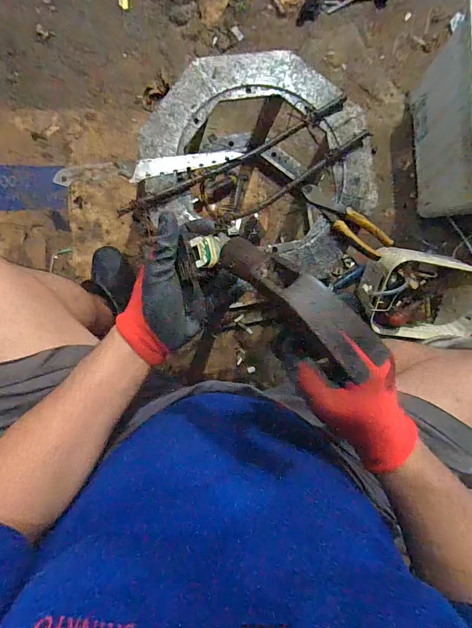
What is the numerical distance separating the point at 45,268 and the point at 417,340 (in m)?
0.93

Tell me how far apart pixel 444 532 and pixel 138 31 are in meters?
1.26

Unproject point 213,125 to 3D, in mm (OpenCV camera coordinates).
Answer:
(-65, -521, 938)

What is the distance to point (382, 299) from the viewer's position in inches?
32.73

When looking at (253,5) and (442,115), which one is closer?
(442,115)

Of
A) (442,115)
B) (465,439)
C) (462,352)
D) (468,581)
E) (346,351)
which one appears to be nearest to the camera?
(346,351)

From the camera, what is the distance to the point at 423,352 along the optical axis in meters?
0.55

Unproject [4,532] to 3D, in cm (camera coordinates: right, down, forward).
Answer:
(-19.4, 18.4, 26.1)

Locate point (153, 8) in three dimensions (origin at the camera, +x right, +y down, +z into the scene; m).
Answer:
(-0.232, -0.847, 0.948)

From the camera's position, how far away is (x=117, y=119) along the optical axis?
2.948 feet

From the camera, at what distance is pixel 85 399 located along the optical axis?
0.32 m

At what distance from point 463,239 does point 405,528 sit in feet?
2.97

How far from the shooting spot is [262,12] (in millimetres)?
985

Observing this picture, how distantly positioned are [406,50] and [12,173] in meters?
1.14

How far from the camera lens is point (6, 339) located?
0.35 m

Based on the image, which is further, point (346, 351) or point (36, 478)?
point (36, 478)

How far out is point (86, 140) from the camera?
885 millimetres

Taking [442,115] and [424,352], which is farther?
[442,115]

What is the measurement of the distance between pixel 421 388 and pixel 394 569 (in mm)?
268

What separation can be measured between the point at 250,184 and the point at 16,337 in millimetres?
734

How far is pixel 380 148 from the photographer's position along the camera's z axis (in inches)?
38.45

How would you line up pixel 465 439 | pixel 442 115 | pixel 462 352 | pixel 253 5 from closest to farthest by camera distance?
pixel 465 439 < pixel 462 352 < pixel 442 115 < pixel 253 5

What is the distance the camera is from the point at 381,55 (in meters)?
0.99
